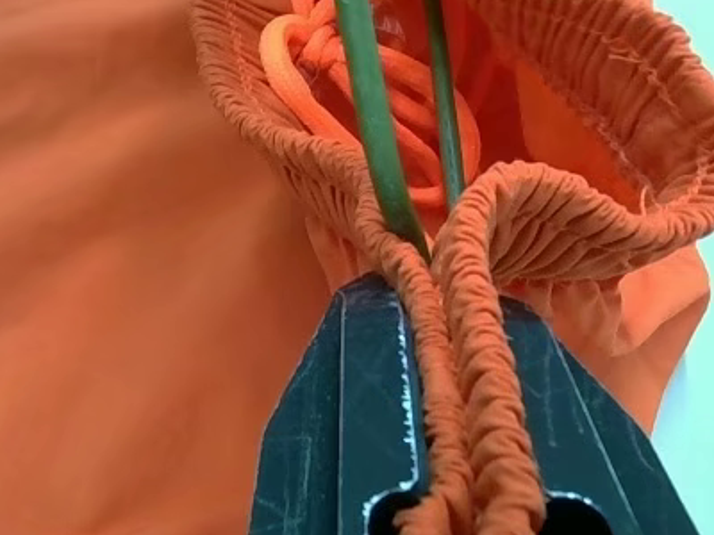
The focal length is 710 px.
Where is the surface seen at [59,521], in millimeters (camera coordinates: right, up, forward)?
(-58, -50, 138)

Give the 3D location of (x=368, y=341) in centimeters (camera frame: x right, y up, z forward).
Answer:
(0.1, -0.7, 6.8)

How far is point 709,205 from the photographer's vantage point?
8.7cm

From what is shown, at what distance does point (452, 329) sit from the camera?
67mm

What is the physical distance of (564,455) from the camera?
6.0 centimetres

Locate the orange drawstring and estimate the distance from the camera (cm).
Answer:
(302,47), 12.2 cm

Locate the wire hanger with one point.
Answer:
[354, 65]

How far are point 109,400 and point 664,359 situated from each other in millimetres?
116

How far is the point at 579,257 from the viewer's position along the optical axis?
0.089m

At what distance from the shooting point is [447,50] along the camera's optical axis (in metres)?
0.122

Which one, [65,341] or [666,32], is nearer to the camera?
[666,32]

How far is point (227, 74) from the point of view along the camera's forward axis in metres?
0.120

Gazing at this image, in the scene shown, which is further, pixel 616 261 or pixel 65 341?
pixel 65 341

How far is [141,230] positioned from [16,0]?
88mm

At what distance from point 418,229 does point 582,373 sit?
0.086 ft

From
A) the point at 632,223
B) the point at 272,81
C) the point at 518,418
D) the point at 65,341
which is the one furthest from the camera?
the point at 65,341

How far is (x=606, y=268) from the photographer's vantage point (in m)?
0.091

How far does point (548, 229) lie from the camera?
3.33 inches

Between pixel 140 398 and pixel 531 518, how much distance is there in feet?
0.372
